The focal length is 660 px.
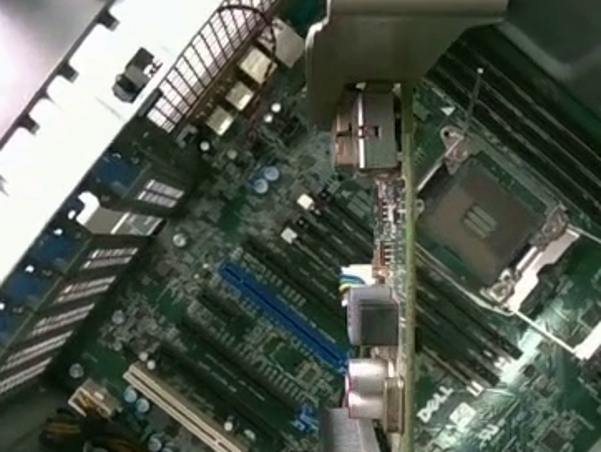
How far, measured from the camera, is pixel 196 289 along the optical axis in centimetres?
38.8

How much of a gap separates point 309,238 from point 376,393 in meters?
0.26

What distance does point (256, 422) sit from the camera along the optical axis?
38.1 centimetres

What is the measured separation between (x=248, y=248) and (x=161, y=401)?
10.2cm

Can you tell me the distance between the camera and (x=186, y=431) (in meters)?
0.39

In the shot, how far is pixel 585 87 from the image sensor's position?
374 millimetres

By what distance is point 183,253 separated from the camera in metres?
0.39

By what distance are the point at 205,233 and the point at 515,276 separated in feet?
0.61

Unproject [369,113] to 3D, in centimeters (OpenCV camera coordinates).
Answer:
(1.2, -2.0, 11.9)

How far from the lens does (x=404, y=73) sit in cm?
11.4

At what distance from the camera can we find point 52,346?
0.35 m

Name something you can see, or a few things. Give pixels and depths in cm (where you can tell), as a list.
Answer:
- motherboard (288,376): 38.6 cm
- gpu (399,289)
- silver end bracket (402,12): 9.3 cm
- empty CPU socket (483,215): 38.5 cm

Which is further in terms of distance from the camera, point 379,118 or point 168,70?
point 168,70

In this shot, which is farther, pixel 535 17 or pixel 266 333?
pixel 266 333

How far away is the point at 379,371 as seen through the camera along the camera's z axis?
13.2cm

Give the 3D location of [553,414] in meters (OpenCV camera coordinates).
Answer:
(0.154, 0.114, 0.383)

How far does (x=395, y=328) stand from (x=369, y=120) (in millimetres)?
40

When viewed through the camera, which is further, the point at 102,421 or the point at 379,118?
the point at 102,421
